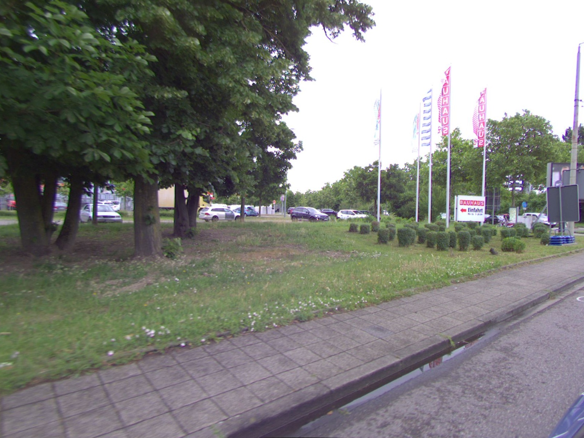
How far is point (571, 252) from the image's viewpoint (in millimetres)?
12091

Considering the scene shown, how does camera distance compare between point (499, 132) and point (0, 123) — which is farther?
point (499, 132)

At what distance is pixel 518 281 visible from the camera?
7330 millimetres

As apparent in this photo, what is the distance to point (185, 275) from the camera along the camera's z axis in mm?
7499

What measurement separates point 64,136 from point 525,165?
43.2m

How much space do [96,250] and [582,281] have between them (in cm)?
1307

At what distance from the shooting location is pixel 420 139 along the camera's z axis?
1383 inches

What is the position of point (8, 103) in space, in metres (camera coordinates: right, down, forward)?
(-4.31, -1.70, 5.63)

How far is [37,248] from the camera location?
29.6 ft

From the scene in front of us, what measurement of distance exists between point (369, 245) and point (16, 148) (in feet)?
36.6

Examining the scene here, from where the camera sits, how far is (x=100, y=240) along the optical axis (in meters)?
14.3

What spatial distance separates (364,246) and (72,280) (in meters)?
9.32

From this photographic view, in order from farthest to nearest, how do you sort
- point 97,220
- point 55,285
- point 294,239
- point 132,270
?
point 97,220, point 294,239, point 132,270, point 55,285

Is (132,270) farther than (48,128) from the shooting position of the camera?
Yes

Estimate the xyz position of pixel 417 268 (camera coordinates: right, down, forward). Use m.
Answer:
(2.67, 1.00, 7.62)

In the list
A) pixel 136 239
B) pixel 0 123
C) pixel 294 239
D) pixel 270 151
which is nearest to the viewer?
pixel 0 123

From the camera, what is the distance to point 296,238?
16.0 metres

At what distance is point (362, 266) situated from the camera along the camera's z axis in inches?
325

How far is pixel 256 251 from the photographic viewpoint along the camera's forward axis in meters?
11.6

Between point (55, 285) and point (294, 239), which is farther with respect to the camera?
point (294, 239)

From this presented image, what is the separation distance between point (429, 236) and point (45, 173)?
43.3 feet

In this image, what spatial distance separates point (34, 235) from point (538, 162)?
43.4m

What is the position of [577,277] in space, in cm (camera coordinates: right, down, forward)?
(642, 128, 797)
